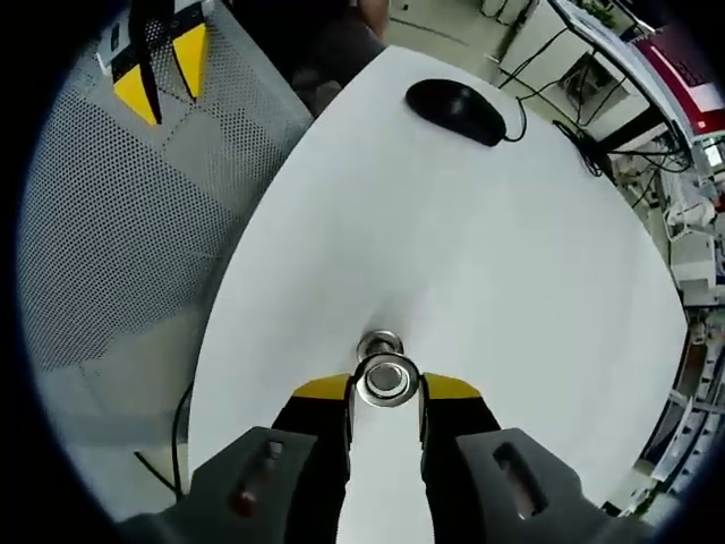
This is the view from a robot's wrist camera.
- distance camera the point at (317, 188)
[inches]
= 7.9
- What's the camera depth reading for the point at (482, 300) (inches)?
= 7.7
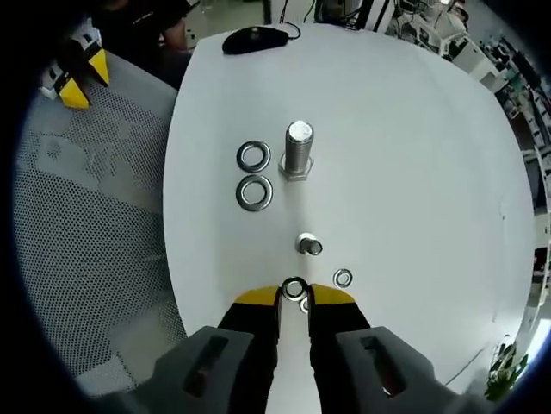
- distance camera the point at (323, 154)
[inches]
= 7.2
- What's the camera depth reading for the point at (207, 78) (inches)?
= 8.2
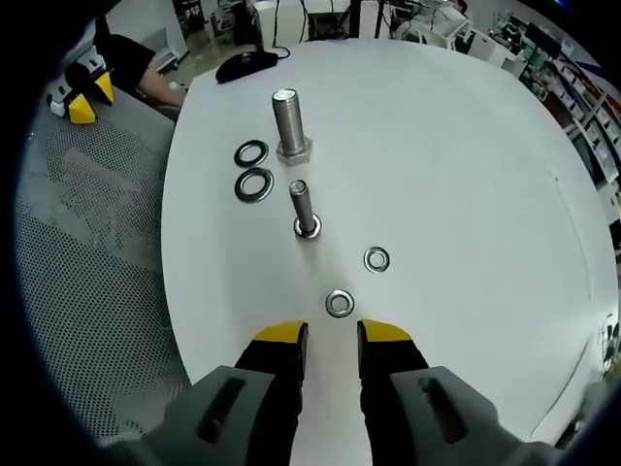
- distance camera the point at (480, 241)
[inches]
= 5.7
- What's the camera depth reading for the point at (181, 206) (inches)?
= 6.6
